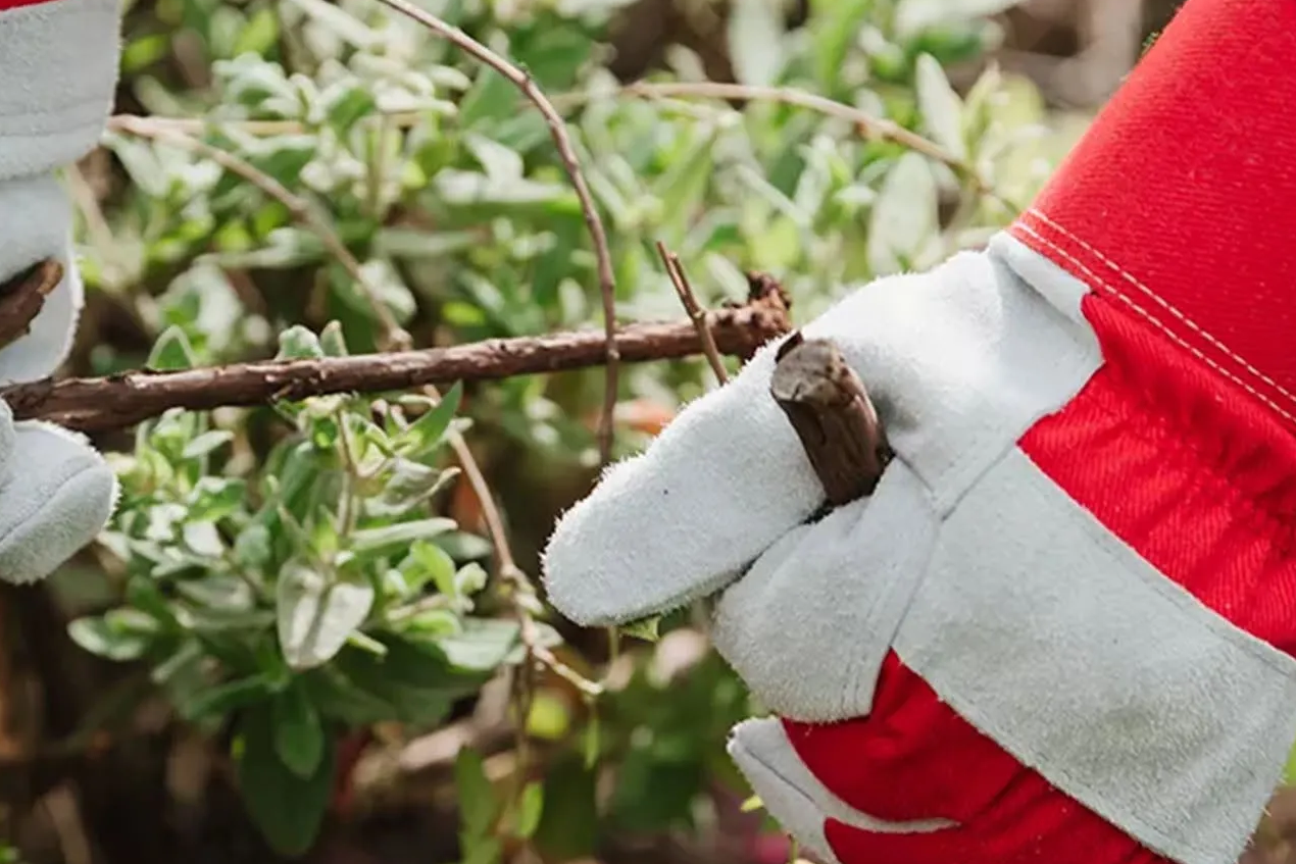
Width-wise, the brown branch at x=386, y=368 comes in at 0.008 m.
